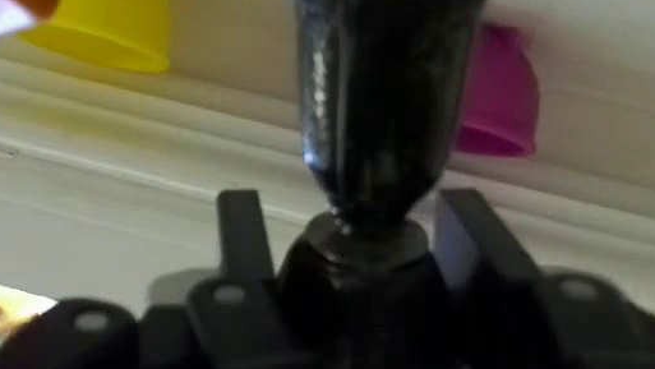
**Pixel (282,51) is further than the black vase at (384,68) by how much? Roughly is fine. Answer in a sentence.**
Along the viewing axis, pixel (282,51) lies beyond the black vase at (384,68) by 8 inches.

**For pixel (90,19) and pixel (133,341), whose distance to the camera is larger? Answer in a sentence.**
Seen from the camera, of pixel (90,19) and pixel (133,341) the further one is pixel (90,19).

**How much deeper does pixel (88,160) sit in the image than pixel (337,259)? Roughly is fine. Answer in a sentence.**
Compared with pixel (337,259), pixel (88,160) is farther from the lens by 6 inches.

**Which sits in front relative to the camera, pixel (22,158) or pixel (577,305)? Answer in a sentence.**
Comparing how far pixel (22,158) and pixel (577,305) are from the camera, the nearer is pixel (577,305).

